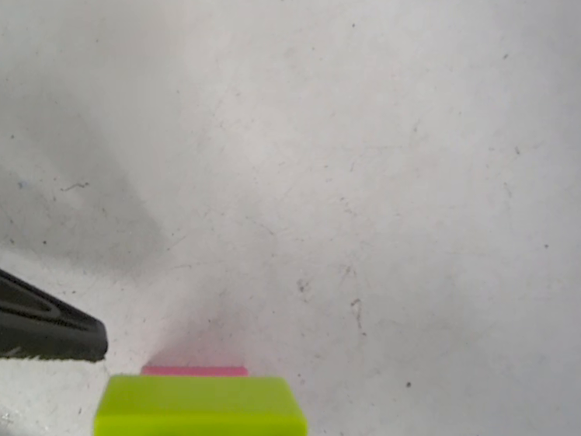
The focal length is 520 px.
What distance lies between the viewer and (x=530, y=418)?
169 mm

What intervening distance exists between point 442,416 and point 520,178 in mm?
68

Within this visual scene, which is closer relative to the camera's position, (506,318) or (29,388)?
(29,388)

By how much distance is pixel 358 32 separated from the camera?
15.4 centimetres

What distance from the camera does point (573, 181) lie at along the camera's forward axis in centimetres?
16.9

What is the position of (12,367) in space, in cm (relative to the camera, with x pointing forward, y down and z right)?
(13.7, 4.0, -8.0)

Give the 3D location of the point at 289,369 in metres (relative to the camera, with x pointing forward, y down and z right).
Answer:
(0.154, 0.042, -0.002)

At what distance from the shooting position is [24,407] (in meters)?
0.138

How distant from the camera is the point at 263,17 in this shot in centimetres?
14.8

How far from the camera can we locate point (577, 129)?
0.168 meters

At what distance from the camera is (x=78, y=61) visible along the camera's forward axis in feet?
0.452

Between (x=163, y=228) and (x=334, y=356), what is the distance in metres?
0.061

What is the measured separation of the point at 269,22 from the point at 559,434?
0.142m

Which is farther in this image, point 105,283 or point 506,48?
point 506,48

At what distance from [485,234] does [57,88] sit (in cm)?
12.8

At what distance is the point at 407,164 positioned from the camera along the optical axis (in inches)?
6.23

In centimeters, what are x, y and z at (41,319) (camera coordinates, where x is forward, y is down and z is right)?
(10.6, 2.1, -5.5)

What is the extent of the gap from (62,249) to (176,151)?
0.136 ft

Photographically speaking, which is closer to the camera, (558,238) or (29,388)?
(29,388)

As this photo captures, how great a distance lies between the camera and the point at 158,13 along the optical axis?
142mm

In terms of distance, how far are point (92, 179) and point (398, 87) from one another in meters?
0.089
